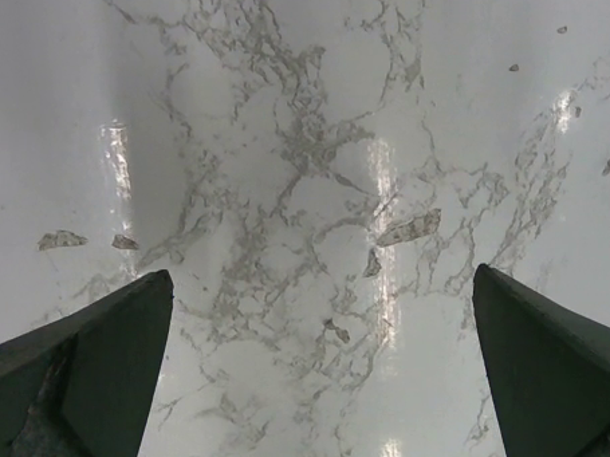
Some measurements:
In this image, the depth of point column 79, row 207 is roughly 18.4cm.
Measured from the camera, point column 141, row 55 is 17.3cm away.
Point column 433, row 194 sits 20.0cm from the camera.
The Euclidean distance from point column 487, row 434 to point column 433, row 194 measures 11.8cm.
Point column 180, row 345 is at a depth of 20.3cm.
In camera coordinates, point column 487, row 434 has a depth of 23.7cm.
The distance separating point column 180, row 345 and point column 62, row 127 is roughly 8.9cm.
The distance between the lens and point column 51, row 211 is 18.3cm.
